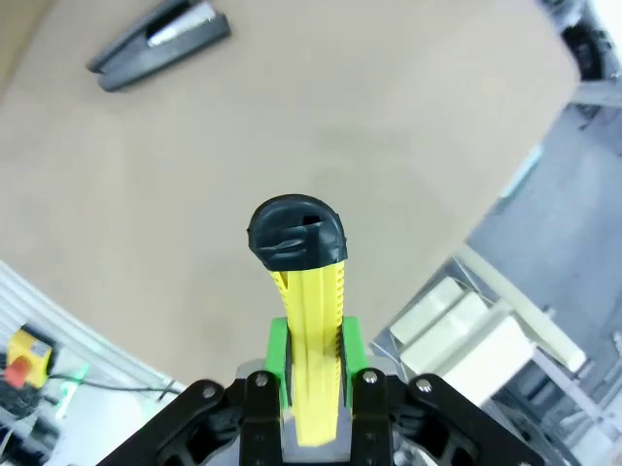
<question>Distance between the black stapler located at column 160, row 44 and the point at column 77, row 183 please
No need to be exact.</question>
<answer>6 inches.</answer>
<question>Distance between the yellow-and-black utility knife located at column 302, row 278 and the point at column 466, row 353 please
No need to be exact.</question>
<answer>29 inches.</answer>
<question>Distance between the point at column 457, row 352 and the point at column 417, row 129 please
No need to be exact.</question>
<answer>25 inches.</answer>
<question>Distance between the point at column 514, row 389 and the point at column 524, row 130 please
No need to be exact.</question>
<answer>78 inches.</answer>
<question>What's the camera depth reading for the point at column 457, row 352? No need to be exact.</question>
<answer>30 inches.</answer>
